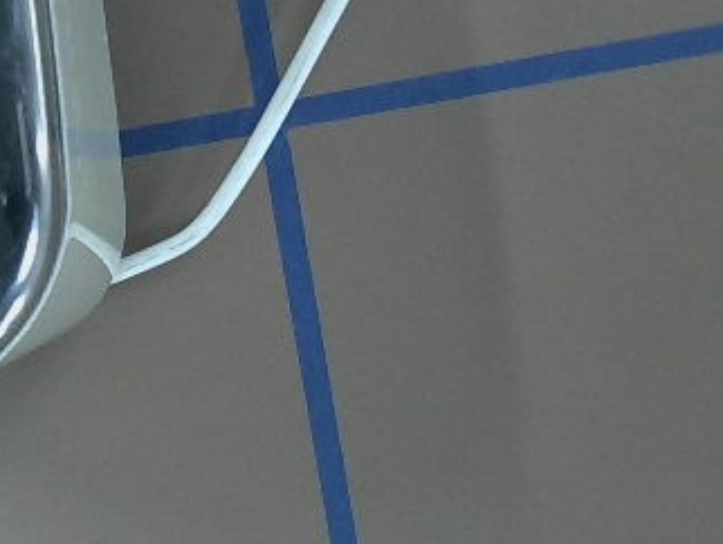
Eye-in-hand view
Operator: Tell me the distance between point (12, 243) and point (647, 372). Report lengths in inches.
Robot: 10.8
Operator: distance from camera to point (12, 243), in inches?
Robot: 7.5
Operator: the depth at point (301, 464), in inches?
Robot: 15.1
Operator: How far apart, point to point, are point (614, 158) and point (301, 464), in inches?
Robot: 6.3
Operator: Quick one: depth of point (647, 372), in inches?
Robot: 15.8
Operator: How far from point (335, 252) is point (88, 338), in inches?
Robot: 3.8
